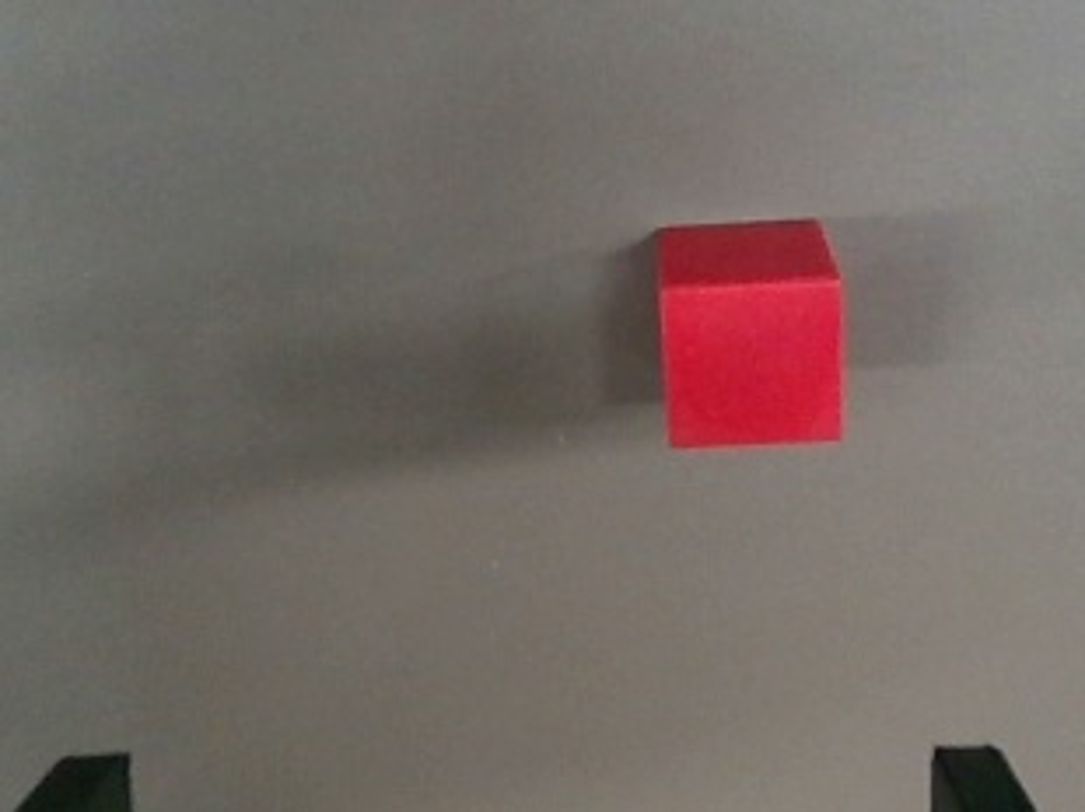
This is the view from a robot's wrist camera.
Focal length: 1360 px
With the gripper opened to 6 centimetres, will the small red cube fit between the fingers? yes
Give the depth of the small red cube relative to the camera. Reply in plain English. The depth of the small red cube is 26.3 centimetres.
